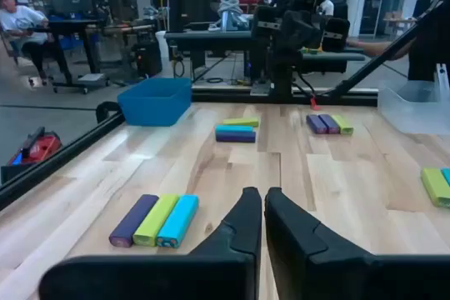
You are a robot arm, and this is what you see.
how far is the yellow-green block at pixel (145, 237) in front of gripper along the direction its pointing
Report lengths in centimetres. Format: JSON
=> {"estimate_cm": 14}
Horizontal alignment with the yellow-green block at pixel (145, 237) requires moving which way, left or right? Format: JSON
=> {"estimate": "left"}
